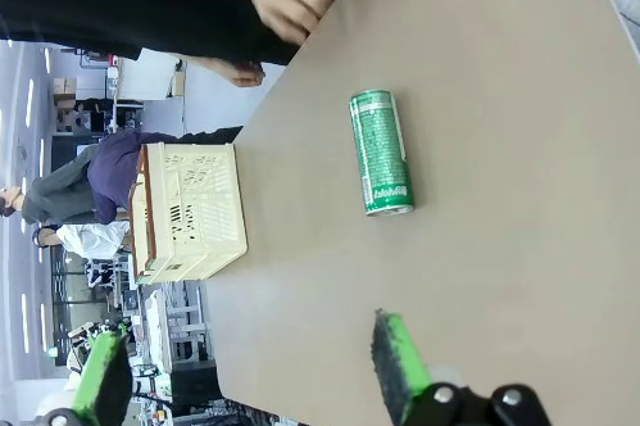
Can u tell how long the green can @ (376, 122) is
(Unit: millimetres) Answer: approx. 132 millimeters
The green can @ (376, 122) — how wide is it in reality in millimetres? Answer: approx. 49 millimeters
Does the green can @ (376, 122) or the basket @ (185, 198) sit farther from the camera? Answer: the basket
